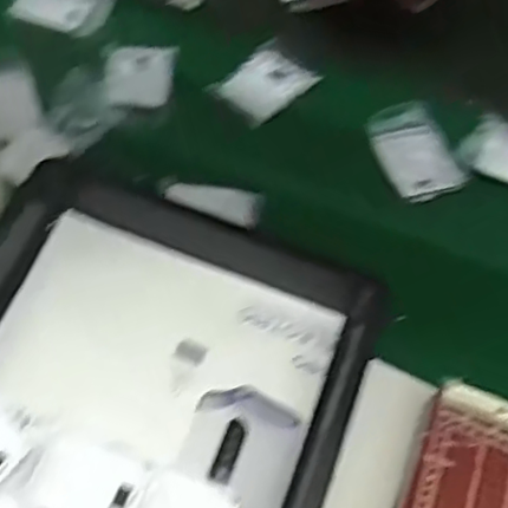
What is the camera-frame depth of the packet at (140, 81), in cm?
92.4
